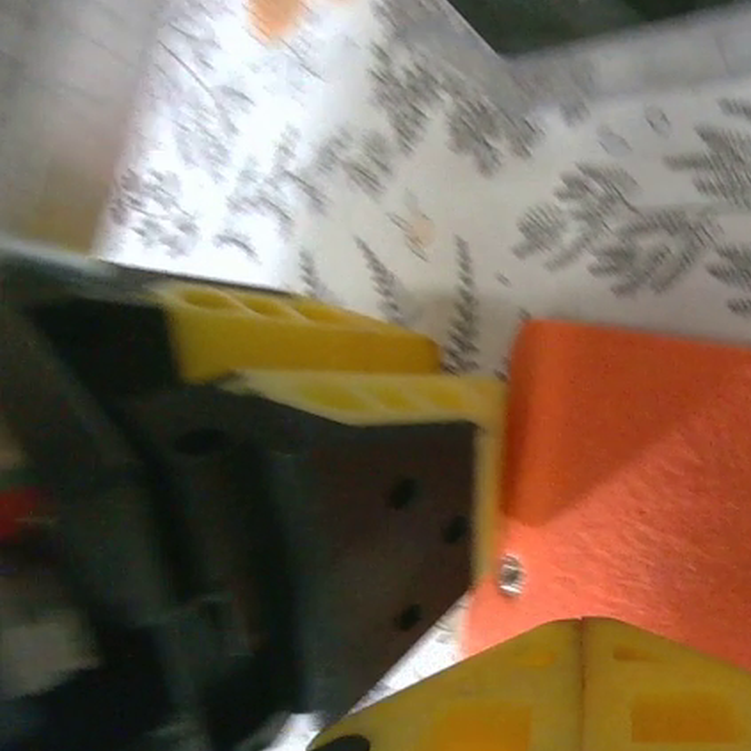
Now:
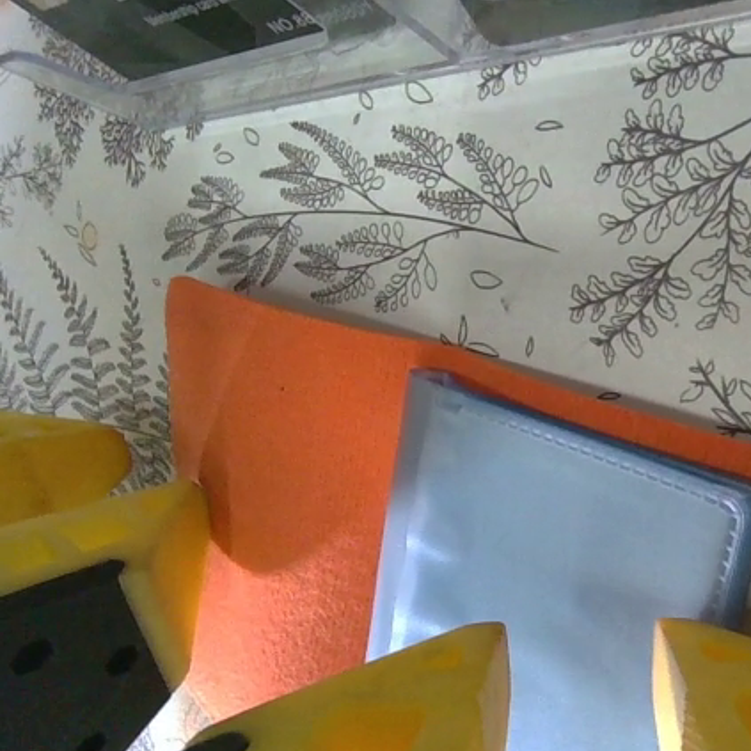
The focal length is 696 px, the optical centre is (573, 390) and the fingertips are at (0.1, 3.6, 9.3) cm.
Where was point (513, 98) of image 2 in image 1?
out of view
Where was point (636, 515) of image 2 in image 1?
out of view
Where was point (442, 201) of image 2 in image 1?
out of view
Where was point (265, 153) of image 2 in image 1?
[675, 138]
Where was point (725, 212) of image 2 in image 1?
out of view
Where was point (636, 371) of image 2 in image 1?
out of view
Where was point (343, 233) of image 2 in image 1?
out of view
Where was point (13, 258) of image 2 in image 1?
[324, 247]
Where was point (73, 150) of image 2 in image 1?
[410, 137]
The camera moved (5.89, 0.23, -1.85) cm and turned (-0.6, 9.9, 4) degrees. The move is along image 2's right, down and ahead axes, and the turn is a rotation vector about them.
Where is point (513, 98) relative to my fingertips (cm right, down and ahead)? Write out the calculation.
Same point in image 1: out of view, so can't triangulate
Estimated depth ≈ 11.4 cm
Right of the camera = (x − centre x) × depth / focal length = (513 − 573) × 11.4 / 696 = -1.0 cm
Down from the camera = (y − centre y) × depth / focal length = (98 − 390) × 11.4 / 696 = -4.8 cm
From the fingertips = (right, down, depth) − fingertips = (-1.0, -4.8, 11.4) − (0.1, 3.6, 9.3) = (-1.1, -8.4, 2.1) cm
Between the fingers? no
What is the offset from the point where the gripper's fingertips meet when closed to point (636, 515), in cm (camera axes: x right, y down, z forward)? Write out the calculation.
Same point in image 1: out of view, so can't triangulate
Estimated depth ≈ 9.8 cm
Right of the camera = (x − centre x) × depth / focal length = (636 − 573) × 9.8 / 696 = 0.9 cm
Down from the camera = (y − centre y) × depth / focal length = (515 − 390) × 9.8 / 696 = 1.8 cm
From the fingertips = (right, down, depth) − fingertips = (0.9, 1.8, 9.8) − (0.1, 3.6, 9.3) = (0.8, -1.8, 0.5) cm
Between the fingers? maybe
